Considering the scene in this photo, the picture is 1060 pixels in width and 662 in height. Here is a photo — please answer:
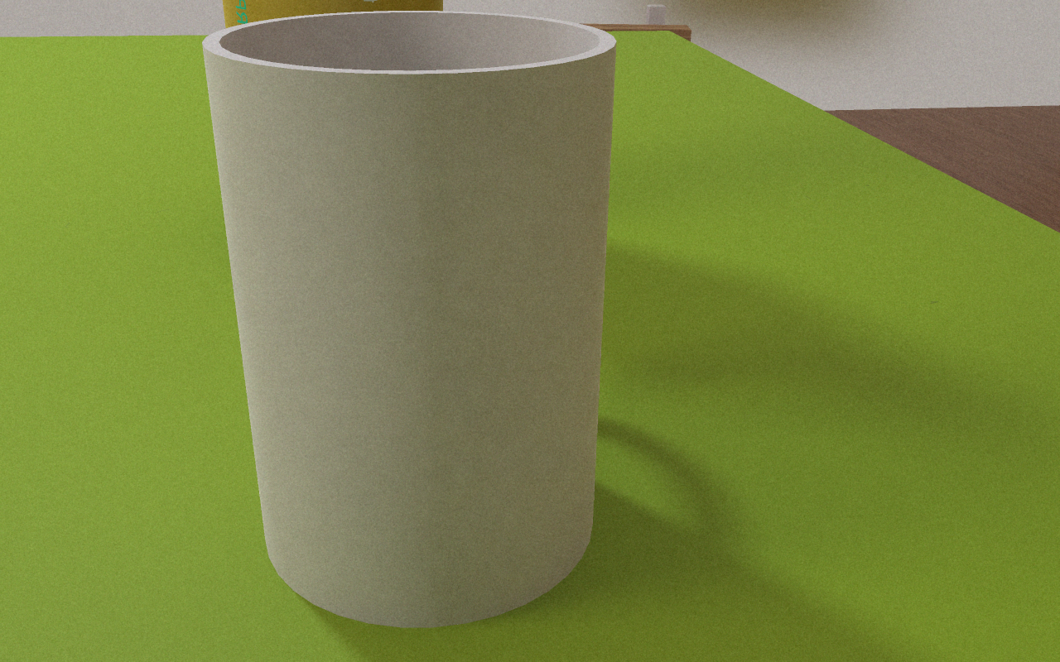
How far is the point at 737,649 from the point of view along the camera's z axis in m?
0.197

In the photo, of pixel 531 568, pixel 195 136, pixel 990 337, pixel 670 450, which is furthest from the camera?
pixel 195 136

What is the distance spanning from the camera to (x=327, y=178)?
16.2 centimetres

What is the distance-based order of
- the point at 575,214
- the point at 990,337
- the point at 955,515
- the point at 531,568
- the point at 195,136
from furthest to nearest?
the point at 195,136 → the point at 990,337 → the point at 955,515 → the point at 531,568 → the point at 575,214

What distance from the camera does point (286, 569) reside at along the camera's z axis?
0.211m

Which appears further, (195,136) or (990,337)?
(195,136)

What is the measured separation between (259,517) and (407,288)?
0.095m

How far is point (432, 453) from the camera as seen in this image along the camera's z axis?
7.24 inches

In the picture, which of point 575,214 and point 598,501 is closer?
point 575,214

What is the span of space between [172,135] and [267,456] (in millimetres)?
427

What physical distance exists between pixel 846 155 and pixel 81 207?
402 millimetres

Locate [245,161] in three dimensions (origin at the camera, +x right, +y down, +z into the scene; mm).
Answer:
(-50, -30, 170)

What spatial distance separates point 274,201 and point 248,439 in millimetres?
116

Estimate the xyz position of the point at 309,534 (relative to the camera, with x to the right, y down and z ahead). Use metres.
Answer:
(-0.045, 0.042, 0.199)

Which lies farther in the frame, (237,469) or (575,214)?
(237,469)

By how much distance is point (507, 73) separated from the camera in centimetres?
15.8

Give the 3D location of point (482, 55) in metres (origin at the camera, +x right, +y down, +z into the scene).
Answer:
(-0.011, -0.064, 0.224)

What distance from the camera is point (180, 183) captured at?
1.592 feet

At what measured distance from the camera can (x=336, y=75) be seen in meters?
0.154

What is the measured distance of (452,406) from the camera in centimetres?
18.0

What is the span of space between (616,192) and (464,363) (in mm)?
318

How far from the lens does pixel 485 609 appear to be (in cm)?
20.3

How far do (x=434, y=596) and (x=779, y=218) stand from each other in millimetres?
302
